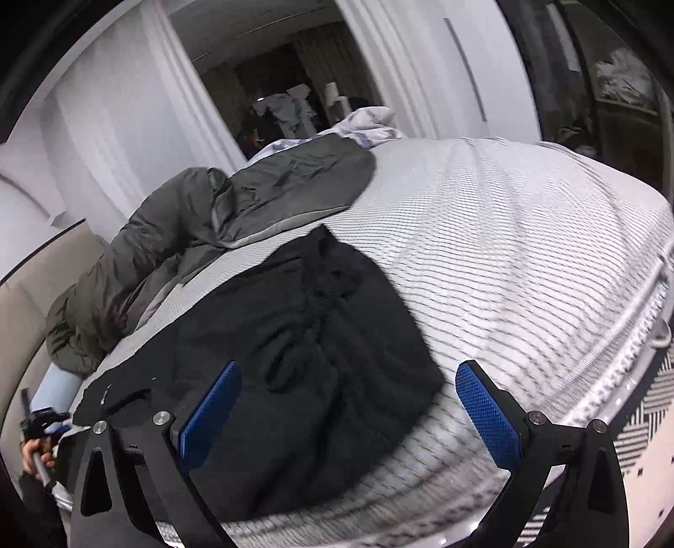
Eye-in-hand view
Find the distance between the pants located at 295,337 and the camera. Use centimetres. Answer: 24.0
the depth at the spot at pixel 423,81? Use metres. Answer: 1.471
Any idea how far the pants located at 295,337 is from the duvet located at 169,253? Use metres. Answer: 0.851
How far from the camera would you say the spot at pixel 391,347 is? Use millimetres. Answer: 196
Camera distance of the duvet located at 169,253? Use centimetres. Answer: 79.9
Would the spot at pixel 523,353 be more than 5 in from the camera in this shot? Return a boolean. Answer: True
